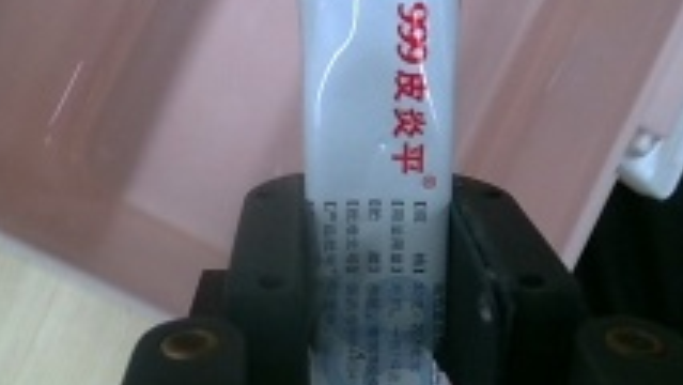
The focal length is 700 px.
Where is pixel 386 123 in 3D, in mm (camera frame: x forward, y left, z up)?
(95, -6, 9)

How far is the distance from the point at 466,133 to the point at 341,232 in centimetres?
20.9

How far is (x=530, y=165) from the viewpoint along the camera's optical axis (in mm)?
238

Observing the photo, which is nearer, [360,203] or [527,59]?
[360,203]

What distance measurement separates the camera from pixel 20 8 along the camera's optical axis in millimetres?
191

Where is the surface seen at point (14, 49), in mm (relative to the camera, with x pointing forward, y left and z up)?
(203, 98, 43)

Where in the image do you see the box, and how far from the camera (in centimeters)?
(110, 11), 26.9 centimeters

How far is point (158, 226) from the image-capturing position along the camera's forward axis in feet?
0.93

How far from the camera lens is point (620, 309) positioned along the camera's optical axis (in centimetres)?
38.1

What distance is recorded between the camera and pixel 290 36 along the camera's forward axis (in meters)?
0.29

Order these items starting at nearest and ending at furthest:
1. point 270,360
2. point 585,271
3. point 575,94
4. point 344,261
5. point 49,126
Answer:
point 270,360, point 344,261, point 575,94, point 49,126, point 585,271

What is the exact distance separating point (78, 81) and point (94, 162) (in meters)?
0.03

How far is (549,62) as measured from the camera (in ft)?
0.91

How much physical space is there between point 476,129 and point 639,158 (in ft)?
0.37

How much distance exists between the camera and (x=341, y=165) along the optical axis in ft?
0.31

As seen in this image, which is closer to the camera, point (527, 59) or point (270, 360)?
point (270, 360)

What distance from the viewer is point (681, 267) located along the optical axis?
377mm

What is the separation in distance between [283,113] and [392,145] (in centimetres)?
19.9
